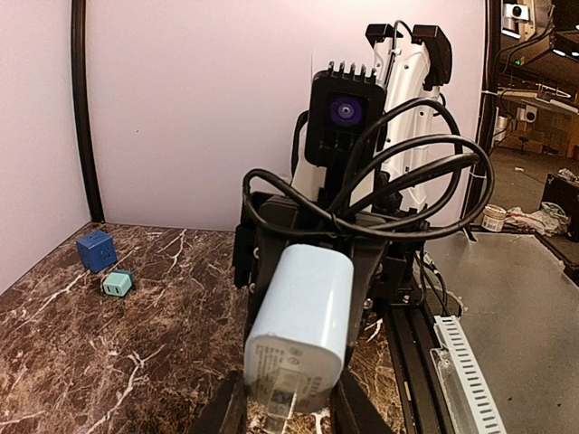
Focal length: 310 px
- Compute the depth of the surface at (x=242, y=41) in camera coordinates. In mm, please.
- about 604mm
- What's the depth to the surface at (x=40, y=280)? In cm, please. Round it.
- about 48cm
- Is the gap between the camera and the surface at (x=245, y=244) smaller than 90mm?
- no
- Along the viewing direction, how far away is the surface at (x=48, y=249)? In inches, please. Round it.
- about 24in
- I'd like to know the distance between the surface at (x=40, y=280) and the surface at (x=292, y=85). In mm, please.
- about 675mm
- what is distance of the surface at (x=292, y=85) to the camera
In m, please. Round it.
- about 0.64m
